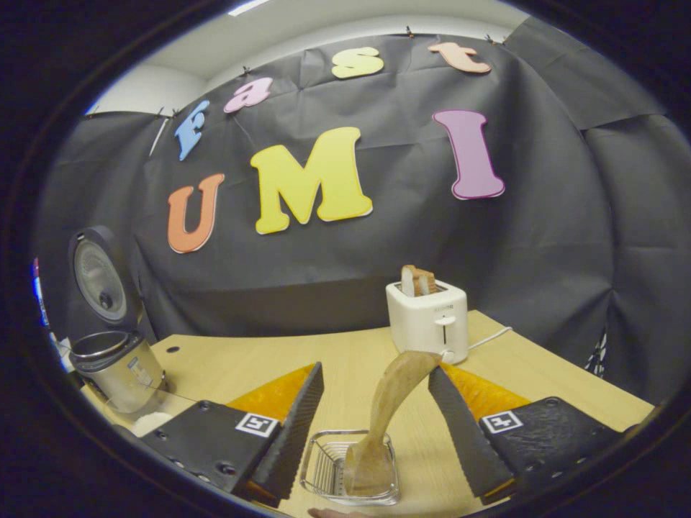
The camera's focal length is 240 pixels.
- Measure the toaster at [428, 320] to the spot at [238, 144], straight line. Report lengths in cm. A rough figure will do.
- 87 cm
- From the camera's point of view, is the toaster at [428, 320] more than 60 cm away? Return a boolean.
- False
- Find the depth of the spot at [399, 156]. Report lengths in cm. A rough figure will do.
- 57 cm
